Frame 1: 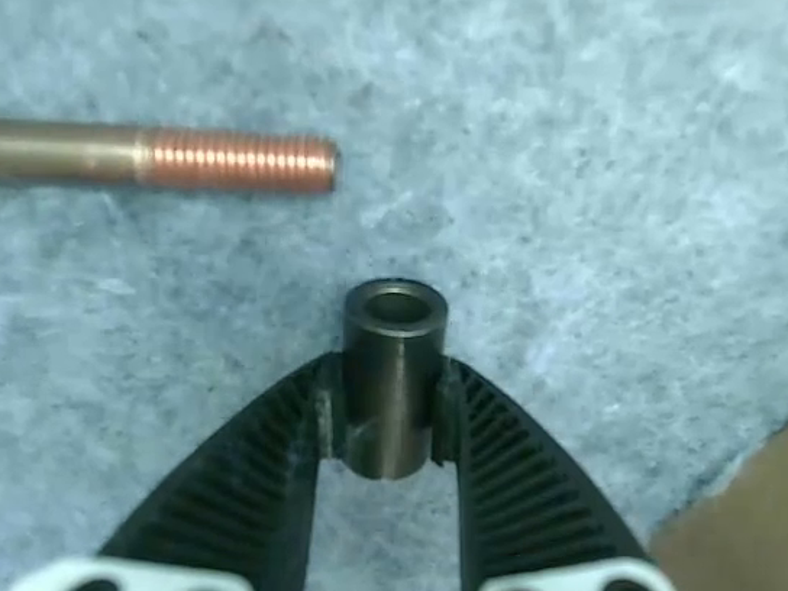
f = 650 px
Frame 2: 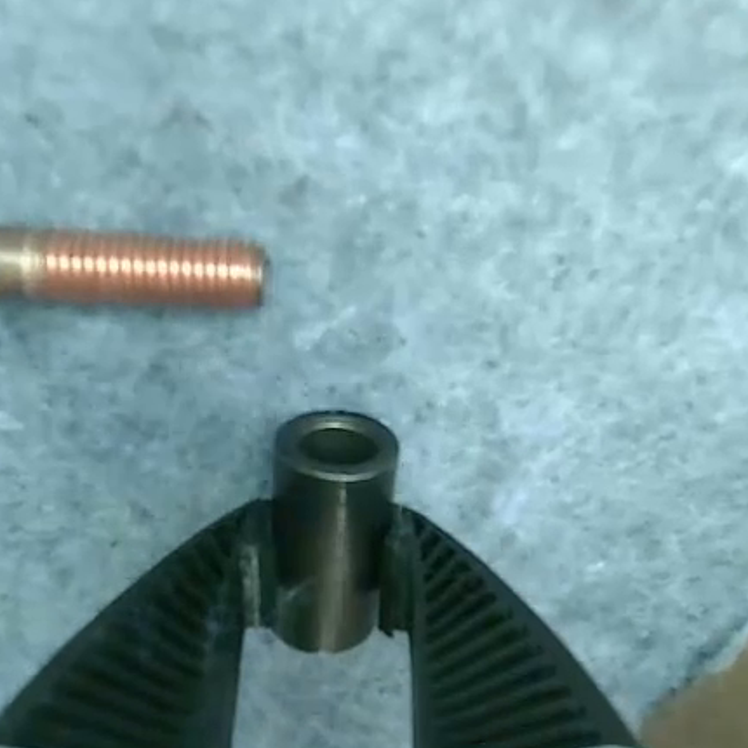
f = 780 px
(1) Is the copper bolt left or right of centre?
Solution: Left.
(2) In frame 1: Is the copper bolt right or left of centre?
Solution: Left.
